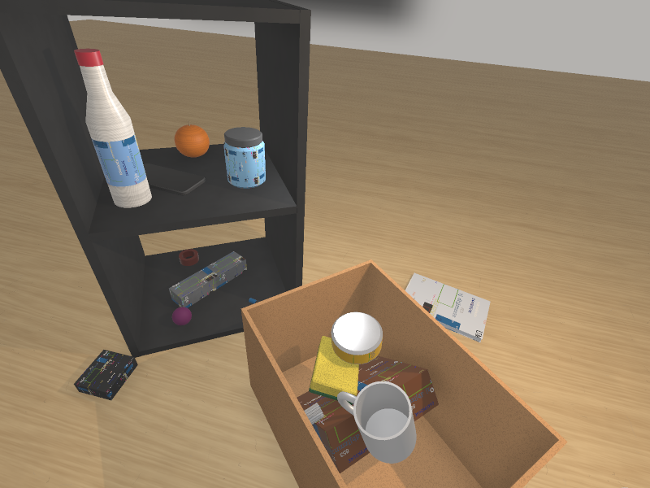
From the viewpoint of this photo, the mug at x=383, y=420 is 48.9 centimetres away.
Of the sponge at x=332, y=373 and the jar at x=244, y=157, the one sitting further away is the jar.
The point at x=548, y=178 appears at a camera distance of 153.8 centimetres.
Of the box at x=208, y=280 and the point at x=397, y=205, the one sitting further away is the point at x=397, y=205.
